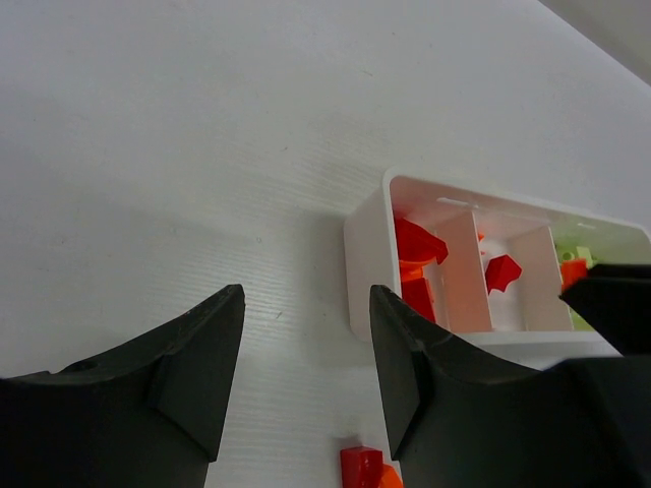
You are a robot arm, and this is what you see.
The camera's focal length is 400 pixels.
- farthest of the spot at (558, 346) and the spot at (447, 322): The spot at (558, 346).
- the spot at (557, 114)/the spot at (589, 383) closer to camera: The spot at (589, 383).
- the spot at (134, 467) distance to camera: 7 centimetres.
- far object the spot at (16, 112) vs the spot at (566, 21): The spot at (566, 21).
- measured distance the spot at (589, 383) to the spot at (557, 114): 52 centimetres.
- distance the spot at (447, 322) to the spot at (566, 21): 54 centimetres.
